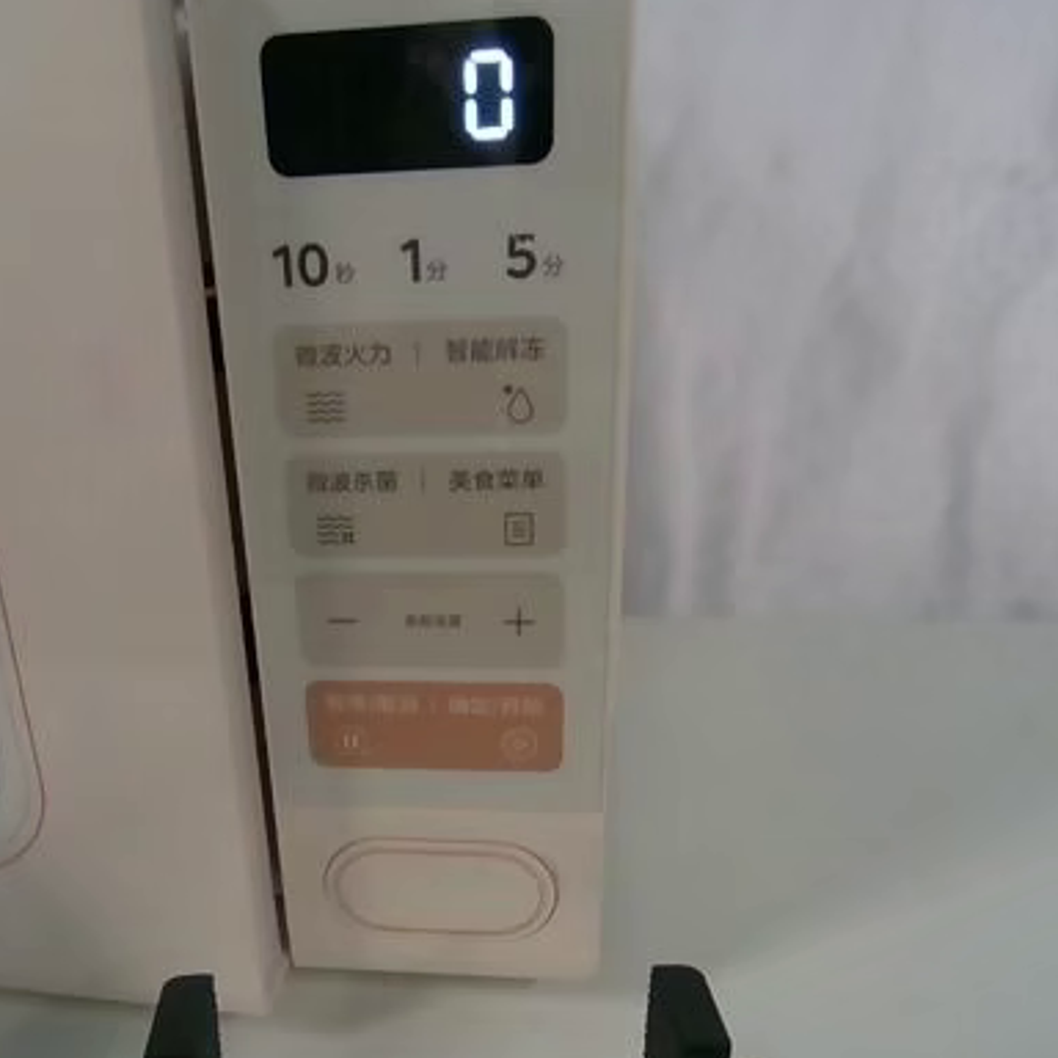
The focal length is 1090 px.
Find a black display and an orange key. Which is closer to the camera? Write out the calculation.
Black display: pixel (409, 100), depth ≈ 19.4 cm
Orange key: pixel (431, 728), depth ≈ 24.7 cm
Depths: 19.4 < 24.7
Closer to the camera: black display
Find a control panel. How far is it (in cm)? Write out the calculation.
Location: (411, 502)
Edges: (238, 475), (621, 475)
Size in the image = 621 - 238 = 383 px
True size ≈ 7.9 cm
Distance from the camera = focal length · true size / size in the image = 1090 · 7.9 / 383 = 22.5 cm
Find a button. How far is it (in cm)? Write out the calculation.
Location: (439, 888)
Edges: (329, 889), (557, 889)
Size in the image = 557 - 329 = 228 px
True size ≈ 5.7 cm
Distance from the camera = focal length · true size / size in the image = 1090 · 5.7 / 228 = 27.2 cm
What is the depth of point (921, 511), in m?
0.535
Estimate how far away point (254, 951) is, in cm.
28.5
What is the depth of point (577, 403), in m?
0.212
